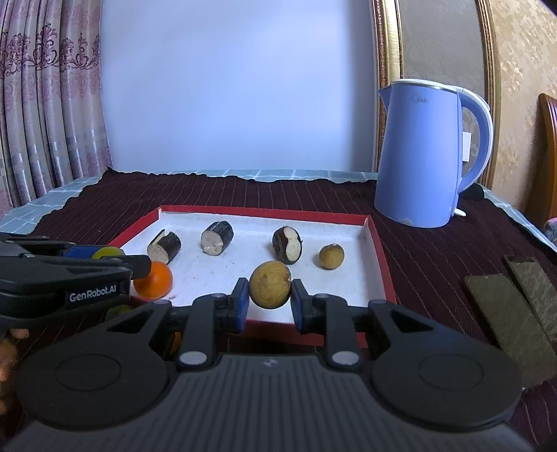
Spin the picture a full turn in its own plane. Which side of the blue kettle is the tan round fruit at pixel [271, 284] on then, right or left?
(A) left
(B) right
(A) left
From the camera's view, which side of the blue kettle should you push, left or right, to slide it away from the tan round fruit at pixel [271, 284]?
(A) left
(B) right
(A) left
